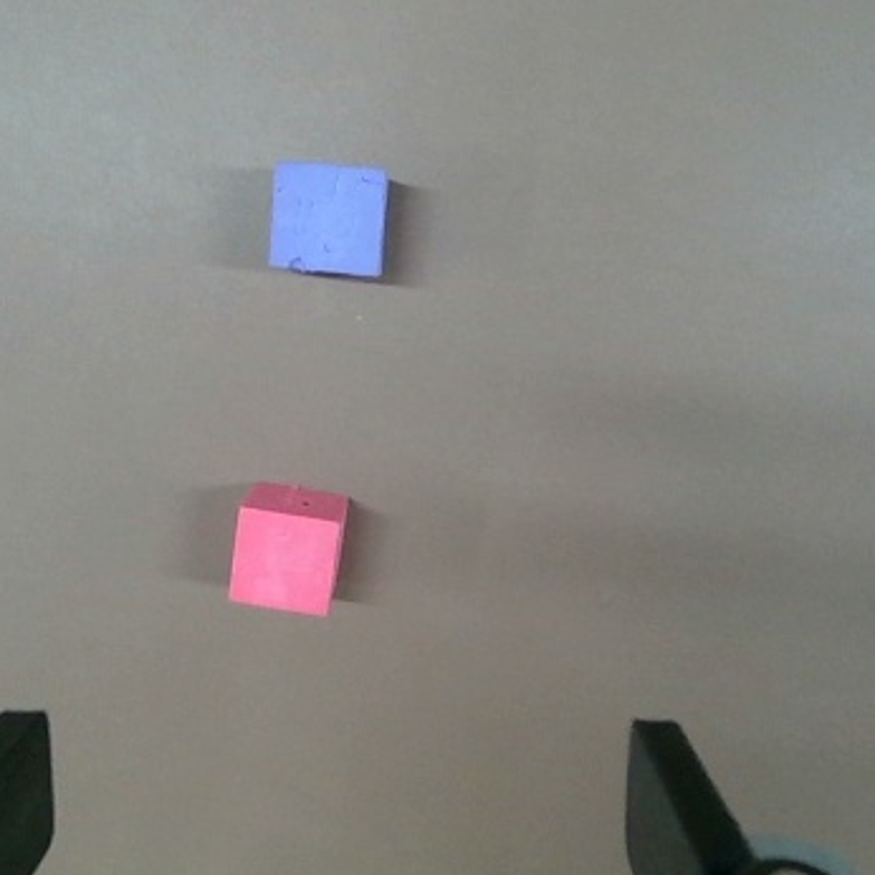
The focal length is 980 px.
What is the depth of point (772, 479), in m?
0.622
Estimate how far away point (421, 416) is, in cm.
61.9
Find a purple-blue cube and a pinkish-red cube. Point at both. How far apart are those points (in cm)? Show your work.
Purple-blue cube: at (330, 211), depth ≈ 54.3 cm
Pinkish-red cube: at (289, 527), depth ≈ 57.1 cm
Offset across the image ≈ 18.0 cm
Depth offset = 57.1 − 54.3 = 2.8 cm
Straight-line distance = √(offset across the image² + depth offset²) = √(18.0² + 2.8²) = 18.2 cm
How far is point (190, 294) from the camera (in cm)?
60.9
